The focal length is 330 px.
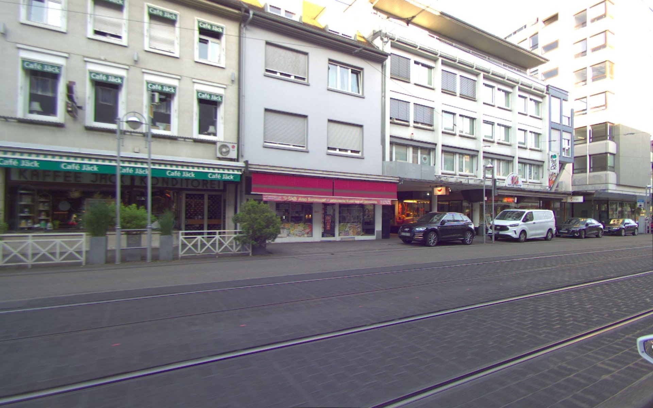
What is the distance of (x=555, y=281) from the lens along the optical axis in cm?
703

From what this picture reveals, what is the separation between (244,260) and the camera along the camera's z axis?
34.7 feet

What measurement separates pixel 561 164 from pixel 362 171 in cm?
2449

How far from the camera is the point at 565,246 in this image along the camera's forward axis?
15.4 m

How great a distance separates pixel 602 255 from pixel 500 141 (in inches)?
687

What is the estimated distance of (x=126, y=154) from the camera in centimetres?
1217

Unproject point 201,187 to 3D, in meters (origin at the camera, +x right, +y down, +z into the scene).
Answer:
(-5.69, -0.81, 14.95)

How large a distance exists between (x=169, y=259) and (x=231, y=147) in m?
6.18

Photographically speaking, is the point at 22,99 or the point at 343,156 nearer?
the point at 22,99

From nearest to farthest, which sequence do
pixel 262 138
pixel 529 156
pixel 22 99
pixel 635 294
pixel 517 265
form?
pixel 635 294, pixel 517 265, pixel 22 99, pixel 262 138, pixel 529 156

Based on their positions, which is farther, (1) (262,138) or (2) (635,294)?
(1) (262,138)

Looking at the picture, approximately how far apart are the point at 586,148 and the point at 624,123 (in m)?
5.44

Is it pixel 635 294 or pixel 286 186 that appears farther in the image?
pixel 286 186

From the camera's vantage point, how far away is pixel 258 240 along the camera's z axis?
40.6ft

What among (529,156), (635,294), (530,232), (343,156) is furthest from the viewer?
(529,156)

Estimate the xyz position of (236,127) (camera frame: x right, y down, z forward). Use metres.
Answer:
(-4.36, -3.55, 15.71)

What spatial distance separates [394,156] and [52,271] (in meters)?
17.9

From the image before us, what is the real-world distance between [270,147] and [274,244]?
4.82 m

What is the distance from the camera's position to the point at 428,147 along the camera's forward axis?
23115mm

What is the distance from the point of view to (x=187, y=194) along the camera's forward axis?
1812cm

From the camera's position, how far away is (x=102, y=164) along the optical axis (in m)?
11.7

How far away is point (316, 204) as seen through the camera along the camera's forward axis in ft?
58.7

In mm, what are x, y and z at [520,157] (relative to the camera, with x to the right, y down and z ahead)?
(16158, -3929, 28185)
